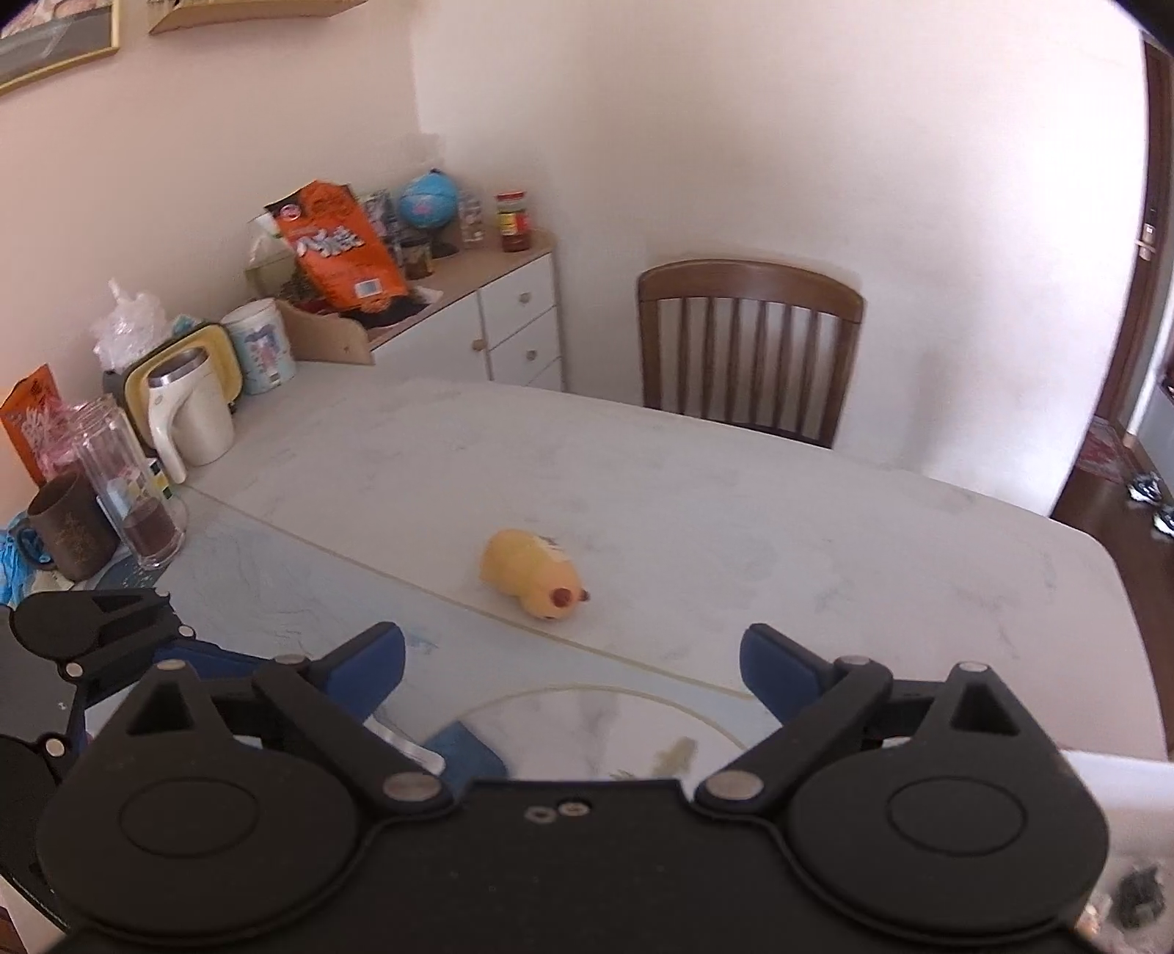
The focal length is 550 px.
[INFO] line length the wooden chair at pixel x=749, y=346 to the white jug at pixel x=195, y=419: 39 in
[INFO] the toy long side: 3 in
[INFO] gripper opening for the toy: 2 in
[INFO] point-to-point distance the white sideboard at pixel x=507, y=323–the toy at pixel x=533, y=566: 33 in
